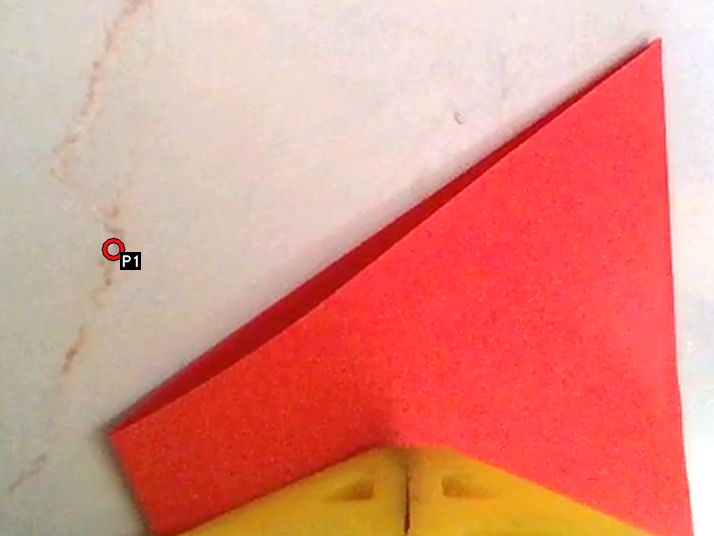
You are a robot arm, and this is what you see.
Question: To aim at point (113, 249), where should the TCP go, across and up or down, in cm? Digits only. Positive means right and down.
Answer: -2, -4

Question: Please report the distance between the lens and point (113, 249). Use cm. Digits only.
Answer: 6

